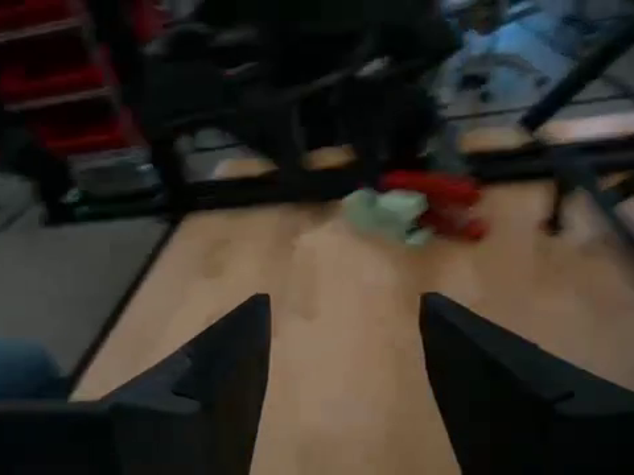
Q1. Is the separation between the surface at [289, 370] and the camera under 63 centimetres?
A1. Yes.

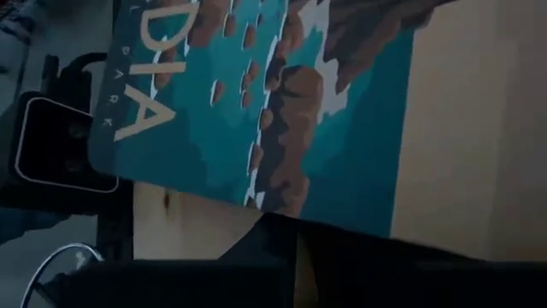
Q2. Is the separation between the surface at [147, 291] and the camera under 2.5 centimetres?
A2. No.

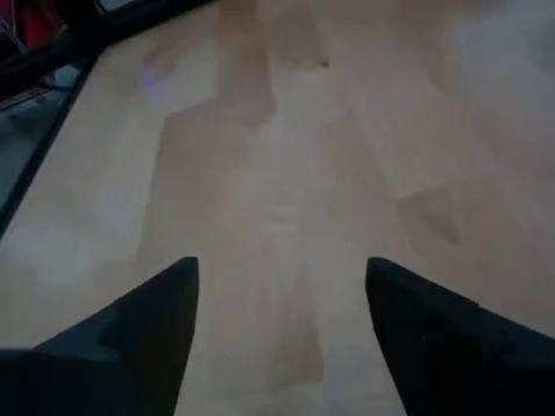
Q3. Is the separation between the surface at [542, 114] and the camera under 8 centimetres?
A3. No.

